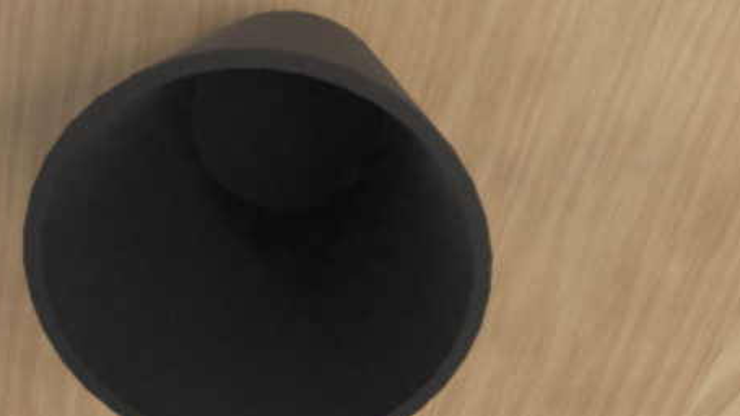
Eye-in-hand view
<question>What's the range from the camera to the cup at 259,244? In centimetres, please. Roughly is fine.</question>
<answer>21 cm.</answer>
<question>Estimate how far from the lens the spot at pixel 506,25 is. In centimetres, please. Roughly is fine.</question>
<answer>21 cm.</answer>
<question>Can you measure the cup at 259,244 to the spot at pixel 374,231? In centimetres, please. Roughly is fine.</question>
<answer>3 cm.</answer>
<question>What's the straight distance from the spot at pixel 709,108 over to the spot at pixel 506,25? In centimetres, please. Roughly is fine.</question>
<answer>6 cm.</answer>
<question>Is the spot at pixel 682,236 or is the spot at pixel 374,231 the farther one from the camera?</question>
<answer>The spot at pixel 682,236.</answer>
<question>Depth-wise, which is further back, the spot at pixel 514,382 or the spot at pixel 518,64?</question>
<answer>The spot at pixel 514,382.</answer>
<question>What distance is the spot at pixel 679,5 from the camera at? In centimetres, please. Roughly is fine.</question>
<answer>21 cm.</answer>
